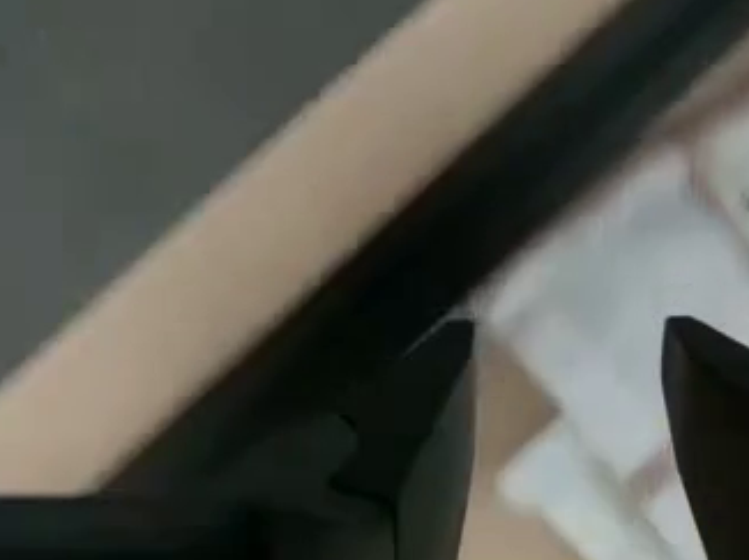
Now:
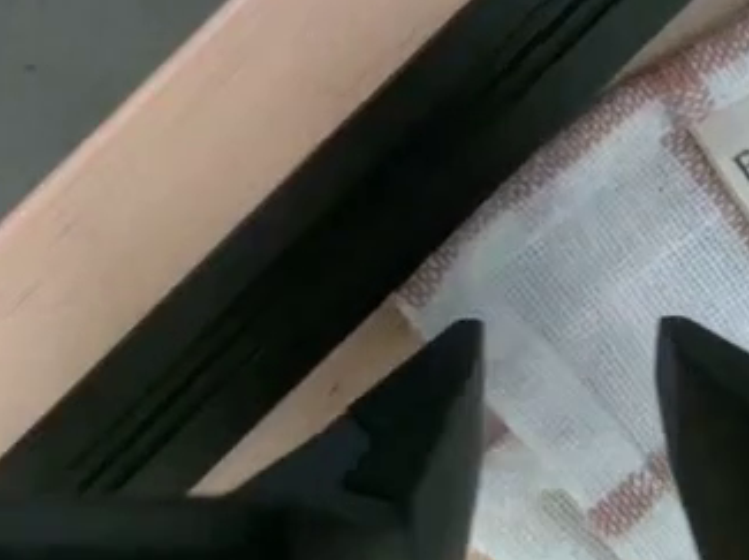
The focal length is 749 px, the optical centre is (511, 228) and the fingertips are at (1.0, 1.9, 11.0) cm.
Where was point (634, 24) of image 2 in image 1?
[653, 105]
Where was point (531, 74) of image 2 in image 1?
[579, 137]
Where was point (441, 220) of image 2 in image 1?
[501, 250]
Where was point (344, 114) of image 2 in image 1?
[431, 172]
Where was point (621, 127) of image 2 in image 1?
[644, 182]
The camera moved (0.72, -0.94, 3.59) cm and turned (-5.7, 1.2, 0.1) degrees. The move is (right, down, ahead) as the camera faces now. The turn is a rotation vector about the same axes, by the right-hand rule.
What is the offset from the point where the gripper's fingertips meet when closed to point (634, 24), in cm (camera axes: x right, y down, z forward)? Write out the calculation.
Match in image 1: (653, 105)
Lens distortion: small
Without the rotation = (653, 105) rotated by (5.7, -1.2, -0.1) degrees = (639, 27)
Shift in x = 639 − 634 = 5 px, too small to triangulate
Estimated depth ≈ 11.0 cm
Right of the camera = (x − centre x) × depth ÷ focal length = (634 − 511) × 11.0 ÷ 749 = 1.8 cm
Down from the camera = (y − centre y) × depth ÷ focal length = (24 − 228) × 11.0 ÷ 749 = -3.0 cm
Offset = (right, down, depth) − fingertips = (1.8, -3.0, 11.0) − (1.0, 1.9, 11.0) = (0.8, -4.9, 0.0) cm
Between the fingers? no
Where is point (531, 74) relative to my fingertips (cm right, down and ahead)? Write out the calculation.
Match in image 1: (579, 137)
Lens distortion: small
Without the rotation = (579, 137) rotated by (5.7, -1.2, -0.1) degrees = (564, 60)
Shift in x = 564 − 531 = 33 px
Pixels from centre = 564 − 511 = 53 px
Depth = (focal length × move right − pixels from centre × move ahead) ÷ shift = (749 × 0.72 − 53 × 3.59) ÷ 33 = (539.28 − 190.27) ÷ 33 = 349.01 ÷ 33 = 10.6 cm
Right of the camera = (x − centre x) × depth ÷ focal length = (531 − 511) × 10.6 ÷ 749 = 0.3 cm
Down from the camera = (y − centre y) × depth ÷ focal length = (74 − 228) × 10.6 ÷ 749 = -2.2 cm
Offset = (right, down, depth) − fingertips = (0.3, -2.2, 10.6) − (1.0, 1.9, 11.0) = (-0.7, -4.1, -0.4) cm
Between the fingers? no
